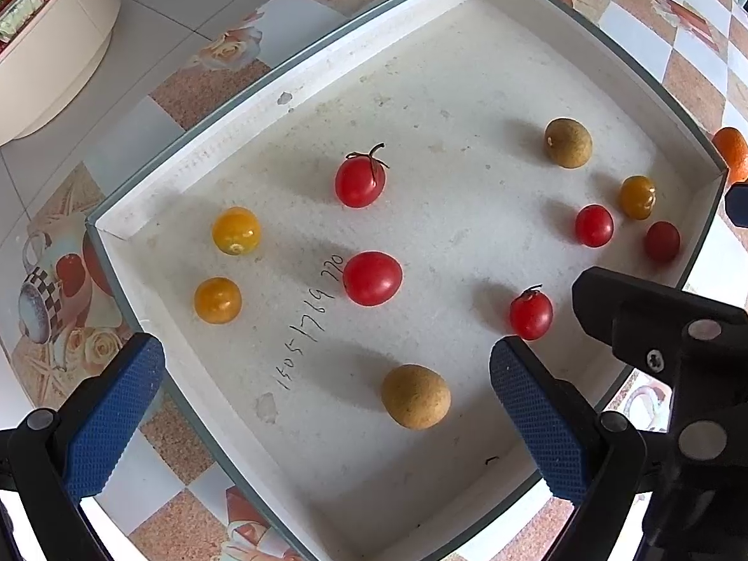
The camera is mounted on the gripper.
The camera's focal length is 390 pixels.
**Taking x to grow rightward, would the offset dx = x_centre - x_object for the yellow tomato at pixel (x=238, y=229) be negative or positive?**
positive

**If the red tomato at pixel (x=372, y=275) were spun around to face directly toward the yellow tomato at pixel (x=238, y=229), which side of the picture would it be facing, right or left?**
left

